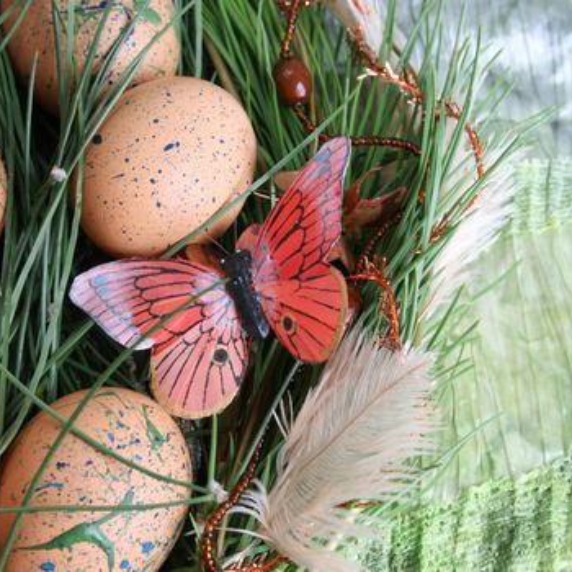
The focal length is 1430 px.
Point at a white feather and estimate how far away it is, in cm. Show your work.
Pixel: (471, 241)
Edge pixels: (425, 319), (507, 167)
Size in pixels = √((507 - 425)² + (319 - 167)²) = 173 px
Physical size ≈ 4.9 cm
Distance from the camera = focal length × physical size / size in pixels = 1430 × 4.9 / 173 = 40.5 cm
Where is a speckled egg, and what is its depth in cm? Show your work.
Pixel: (165, 167)
Edge pixels: (95, 242), (231, 97)
Size in pixels = √((231 - 95)² + (242 - 97)²) = 199 px
Physical size ≈ 5.3 cm
Distance from the camera = focal length × physical size / size in pixels = 1430 × 5.3 / 199 = 38.1 cm
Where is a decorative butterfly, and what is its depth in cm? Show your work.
Pixel: (232, 294)
Edge pixels: (134, 347), (340, 229)
Size in pixels = √((340 - 134)² + (347 - 229)²) = 237 px
Physical size ≈ 6.2 cm
Distance from the camera = focal length × physical size / size in pixels = 1430 × 6.2 / 237 = 37.4 cm
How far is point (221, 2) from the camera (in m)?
0.427
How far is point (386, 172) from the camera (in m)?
0.418
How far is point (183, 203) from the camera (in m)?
0.379
